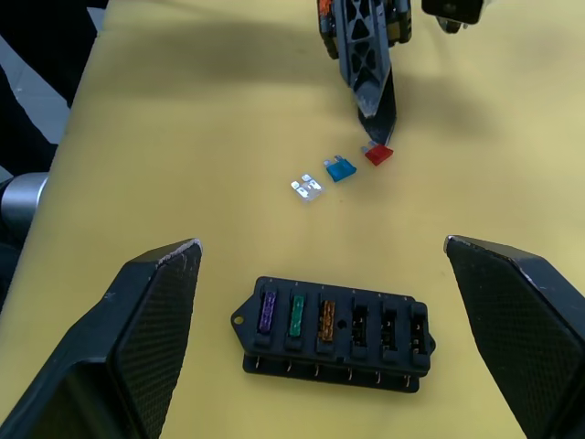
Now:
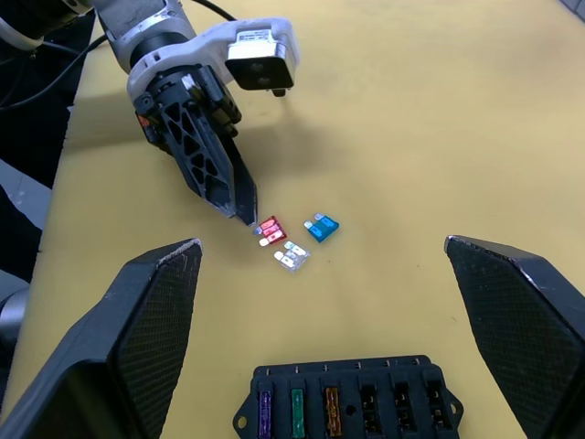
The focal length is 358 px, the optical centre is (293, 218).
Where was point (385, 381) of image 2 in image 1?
[377, 307]
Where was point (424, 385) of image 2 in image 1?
[410, 316]
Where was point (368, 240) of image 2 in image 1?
[380, 189]
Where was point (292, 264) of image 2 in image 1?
[306, 195]
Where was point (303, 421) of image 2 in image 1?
[300, 322]
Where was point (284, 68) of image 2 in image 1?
moved
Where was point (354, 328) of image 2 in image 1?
[352, 263]
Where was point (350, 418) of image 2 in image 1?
[340, 330]
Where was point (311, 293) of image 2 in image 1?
[319, 224]
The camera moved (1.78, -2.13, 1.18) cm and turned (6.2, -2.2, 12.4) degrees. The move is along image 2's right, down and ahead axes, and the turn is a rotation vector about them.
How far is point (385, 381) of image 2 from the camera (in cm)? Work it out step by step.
Same point in image 1: (377, 307)
Lens distortion: small
With the camera's turn undone = (377, 307) rotated by (-6.2, 2.2, -12.4) degrees = (417, 328)
Parallax in y = 328 - 381 = -53 px
Pixels from centre = 328 - 218 = 110 px
Depth = (focal length * move down - pixels from centre * move ahead) / parallax = (358 * (-2.13) - 110 * 1.18) / (-53) = (-762.54 - 129.8) / (-53) = -892.34 / (-53) = 16.8 cm
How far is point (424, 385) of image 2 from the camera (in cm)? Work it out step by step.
Same point in image 1: (410, 316)
Lens distortion: small
With the camera's turn undone = (410, 316) rotated by (-6.2, 2.2, -12.4) degrees = (453, 330)
Parallax in y = 330 - 385 = -55 px
Pixels from centre = 330 - 218 = 112 px
Depth = (focal length * move down - pixels from centre * move ahead) / parallax = (358 * (-2.13) - 112 * 1.18) / (-55) = (-762.54 - 132.16) / (-55) = -894.7 / (-55) = 16.3 cm
